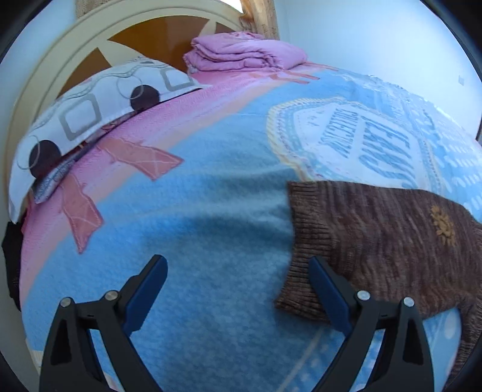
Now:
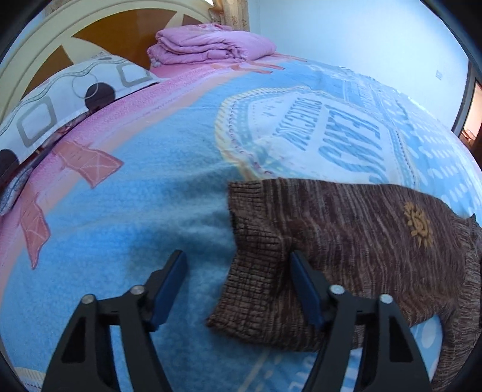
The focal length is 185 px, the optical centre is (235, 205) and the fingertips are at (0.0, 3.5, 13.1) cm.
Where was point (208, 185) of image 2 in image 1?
[270, 183]
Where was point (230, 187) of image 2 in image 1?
[290, 185]
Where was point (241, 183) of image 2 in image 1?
[299, 183]
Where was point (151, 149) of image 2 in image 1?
[211, 149]
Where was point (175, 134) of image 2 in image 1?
[231, 137]
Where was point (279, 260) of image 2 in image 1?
[331, 247]
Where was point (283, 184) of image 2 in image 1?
[333, 185]
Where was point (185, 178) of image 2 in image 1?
[250, 176]
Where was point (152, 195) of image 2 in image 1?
[219, 189]
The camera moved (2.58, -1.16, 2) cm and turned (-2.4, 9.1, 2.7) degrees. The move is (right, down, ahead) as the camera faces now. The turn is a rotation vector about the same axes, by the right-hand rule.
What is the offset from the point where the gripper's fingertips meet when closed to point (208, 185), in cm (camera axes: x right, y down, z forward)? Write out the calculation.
Match in image 1: (270, 183)
Lens distortion: small
Corrected for the turn = (270, 183) rotated by (2.4, -9.1, -2.7) degrees = (239, 175)
Disparity in x = 239 − 208 = 31 px
Pixels from centre = 239 − 235 = 4 px
Depth = (focal length × move right − pixels from centre × move ahead) / disparity = (185 × 2.58 − 4 × 2) / 31 = (477.3 − 8) / 31 = 469.3 / 31 = 15.1 cm
Right of the camera = (x − centre x) × depth / focal length = (208 − 235) × 15.1 / 185 = -2.2 cm
Down from the camera = (y − centre y) × depth / focal length = (185 − 205) × 15.1 / 185 = -1.6 cm
From the fingertips = (right, down, depth) − fingertips = (-2.2, -1.6, 15.1) − (0.0, 3.5, 13.1) = (-2.2, -5.1, 2.0) cm
Would the fingertips close on that exact spot? no
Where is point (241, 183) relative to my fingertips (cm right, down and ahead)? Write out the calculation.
Match in image 1: (299, 183)
Lens distortion: too large to triangulate
Depth ≈ 14.5 cm
Right of the camera = (x − centre x) × depth / focal length = (241 − 235) × 14.5 / 185 = 0.5 cm
Down from the camera = (y − centre y) × depth / focal length = (183 − 205) × 14.5 / 185 = -1.7 cm
From the fingertips = (right, down, depth) − fingertips = (0.5, -1.7, 14.5) − (0.0, 3.5, 13.1) = (0.5, -5.2, 1.4) cm
Would the fingertips close on that exact spot? no
